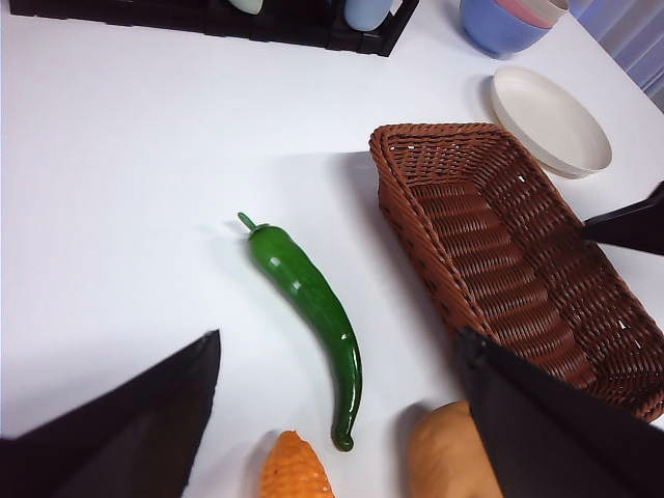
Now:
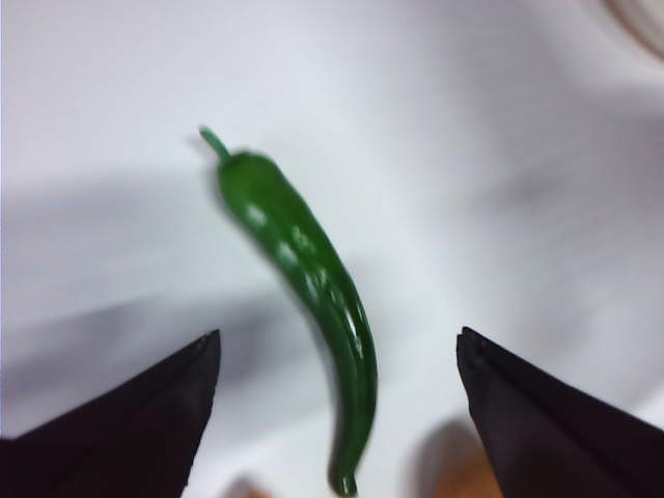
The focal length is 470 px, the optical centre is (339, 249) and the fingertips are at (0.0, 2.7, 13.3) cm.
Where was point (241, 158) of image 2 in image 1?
[264, 227]
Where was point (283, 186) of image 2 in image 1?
[292, 244]
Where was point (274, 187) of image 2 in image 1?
[286, 245]
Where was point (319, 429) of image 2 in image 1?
[321, 403]
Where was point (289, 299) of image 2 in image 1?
[299, 320]
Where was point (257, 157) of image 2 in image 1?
[275, 227]
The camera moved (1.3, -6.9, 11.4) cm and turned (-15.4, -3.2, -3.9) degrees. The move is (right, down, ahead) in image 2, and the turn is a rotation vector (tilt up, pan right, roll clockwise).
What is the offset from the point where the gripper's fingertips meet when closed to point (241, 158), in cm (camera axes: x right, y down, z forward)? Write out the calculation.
Same point in image 1: (264, 227)
Lens distortion: small
Corrected for the turn = (264, 227) rotated by (15.4, 3.2, 3.9) degrees = (294, 92)
Shift in y = 92 - 158 = -66 px
Pixels from centre = 92 - 249 = -157 px
Depth = (focal length · move down - pixels from centre · move ahead) / shift = (470 · (-6.9) - (-157) · 11.4) / (-66) = (-3243 - (-1789.8)) / (-66) = -1453.2 / (-66) = 22.0 cm
Right of the camera = (x - centre x) · depth / focal length = (241 - 339) · 22.0 / 470 = -4.6 cm
Down from the camera = (y - centre y) · depth / focal length = (158 - 249) · 22.0 / 470 = -4.3 cm
Offset = (right, down, depth) - fingertips = (-4.6, -4.3, 22.0) - (0.0, 2.7, 13.3) = (-4.6, -7.0, 8.7) cm
Is that point where the fingertips would close? no
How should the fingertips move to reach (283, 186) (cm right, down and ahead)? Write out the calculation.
Same point in image 1: (292, 244)
Lens distortion: small
Corrected for the turn = (292, 244) rotated by (15.4, 3.2, 3.9) degrees = (322, 112)
Shift in y = 112 - 186 = -74 px
Pixels from centre = 112 - 249 = -137 px
Depth = (focal length · move down - pixels from centre · move ahead) / shift = (470 · (-6.9) - (-137) · 11.4) / (-74) = (-3243 - (-1561.8)) / (-74) = -1681.2 / (-74) = 22.7 cm
Right of the camera = (x - centre x) · depth / focal length = (283 - 339) · 22.7 / 470 = -2.7 cm
Down from the camera = (y - centre y) · depth / focal length = (186 - 249) · 22.7 / 470 = -3.0 cm
Offset = (right, down, depth) - fingertips = (-2.7, -3.0, 22.7) - (0.0, 2.7, 13.3) = (-2.7, -5.7, 9.4) cm
Is that point where the fingertips would close? no
